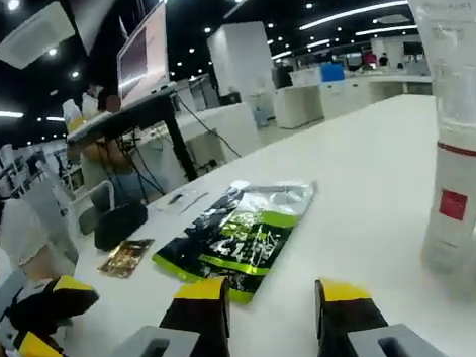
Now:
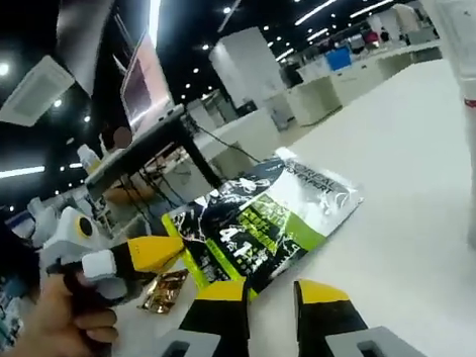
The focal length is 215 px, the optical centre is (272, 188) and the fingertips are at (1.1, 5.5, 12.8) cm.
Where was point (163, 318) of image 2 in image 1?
[122, 282]
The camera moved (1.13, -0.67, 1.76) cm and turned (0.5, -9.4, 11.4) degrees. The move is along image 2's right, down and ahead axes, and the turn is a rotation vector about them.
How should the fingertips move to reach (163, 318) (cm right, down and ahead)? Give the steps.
Same point in image 1: (122, 282)
Lens distortion: too large to triangulate
Depth: about 17.3 cm
Right of the camera: about -11.5 cm
Down from the camera: about 13.6 cm
Offset = (right, down, depth) - fingertips = (-11.5, 13.6, 17.3) - (1.1, 5.5, 12.8) = (-12.6, 8.1, 4.5) cm
If I closed now, would that point be between the fingertips? no
